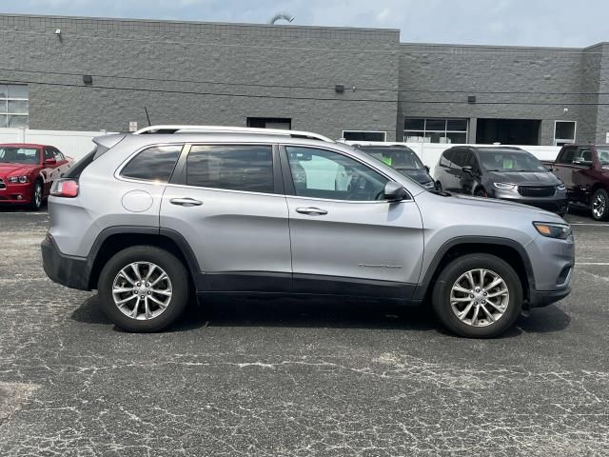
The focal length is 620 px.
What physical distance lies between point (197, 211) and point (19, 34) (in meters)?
25.3

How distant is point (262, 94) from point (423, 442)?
2494 centimetres

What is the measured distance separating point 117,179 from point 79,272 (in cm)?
87

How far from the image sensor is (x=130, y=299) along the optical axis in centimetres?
537

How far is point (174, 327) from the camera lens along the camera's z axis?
222 inches

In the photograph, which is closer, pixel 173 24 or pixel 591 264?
pixel 591 264

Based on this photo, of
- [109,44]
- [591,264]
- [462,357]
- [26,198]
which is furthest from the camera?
[109,44]

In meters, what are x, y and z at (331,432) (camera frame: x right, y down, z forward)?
(0.16, 1.20, 3.65)

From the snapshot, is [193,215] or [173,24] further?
[173,24]

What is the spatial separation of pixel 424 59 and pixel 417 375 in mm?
26862

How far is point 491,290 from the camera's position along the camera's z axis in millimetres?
5430

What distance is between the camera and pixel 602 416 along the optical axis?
3.93 m

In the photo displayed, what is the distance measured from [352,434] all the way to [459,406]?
2.78ft

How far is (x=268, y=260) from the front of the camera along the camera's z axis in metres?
5.33

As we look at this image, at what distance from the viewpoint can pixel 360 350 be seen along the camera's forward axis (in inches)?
201

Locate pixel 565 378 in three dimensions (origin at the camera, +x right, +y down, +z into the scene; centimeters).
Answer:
(193, 111, 457)

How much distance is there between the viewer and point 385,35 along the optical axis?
27078 millimetres

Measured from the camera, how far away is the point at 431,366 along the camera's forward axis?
4781 mm

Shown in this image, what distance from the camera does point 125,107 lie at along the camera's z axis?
88.8ft

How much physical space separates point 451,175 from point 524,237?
10365 mm

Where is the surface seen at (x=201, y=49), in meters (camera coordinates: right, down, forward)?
(-4.50, -7.77, 26.97)

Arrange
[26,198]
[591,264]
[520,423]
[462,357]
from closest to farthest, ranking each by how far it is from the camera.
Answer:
[520,423]
[462,357]
[591,264]
[26,198]

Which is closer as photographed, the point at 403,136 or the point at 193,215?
the point at 193,215
